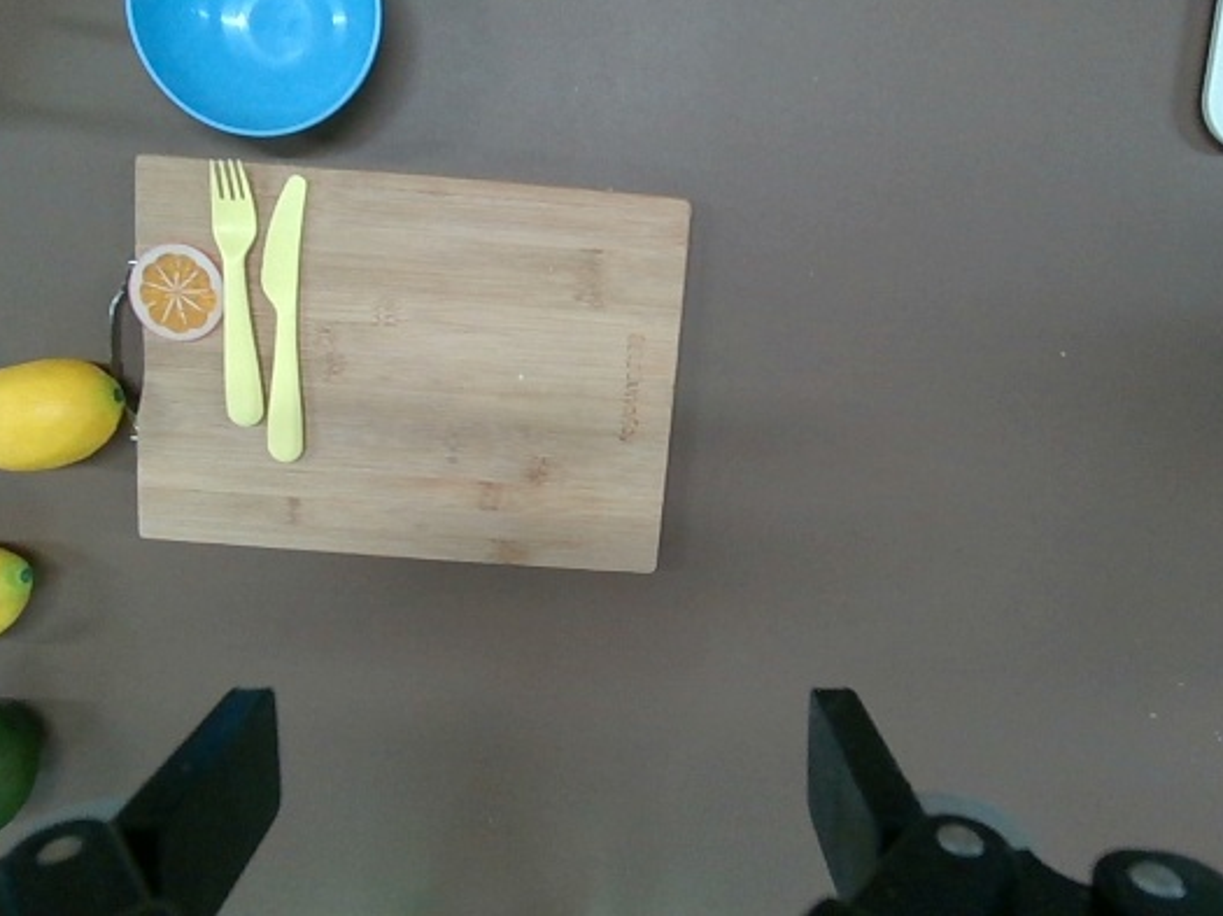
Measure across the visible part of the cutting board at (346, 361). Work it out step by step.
Physical size ≈ 32.2 cm
Endpoints: (146, 346), (673, 386)
Size in the image = √((673 − 146)² + (386 − 346)²) = 529 px
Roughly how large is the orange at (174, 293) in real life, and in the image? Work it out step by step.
Physical size ≈ 5.7 cm
Endpoints: (174, 243), (174, 339)
Size in the image = 339 − 243 = 96 px
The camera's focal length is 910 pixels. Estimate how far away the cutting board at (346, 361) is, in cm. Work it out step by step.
Distance = focal length × physical size / size in the image = 910 × 32.2 / 529 = 55.4 cm
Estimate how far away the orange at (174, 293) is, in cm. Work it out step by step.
Distance = focal length × physical size / size in the image = 910 × 5.7 / 96 = 54.0 cm
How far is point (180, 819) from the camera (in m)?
0.12
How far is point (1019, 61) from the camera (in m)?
0.55
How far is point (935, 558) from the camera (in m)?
0.60
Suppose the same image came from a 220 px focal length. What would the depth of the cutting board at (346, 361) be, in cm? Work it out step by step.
Distance = focal length × physical size / size in the image = 220 × 32.2 / 529 = 13.4 cm
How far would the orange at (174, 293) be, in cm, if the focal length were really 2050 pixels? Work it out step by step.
Distance = focal length × physical size / size in the image = 2050 × 5.7 / 96 = 121.7 cm
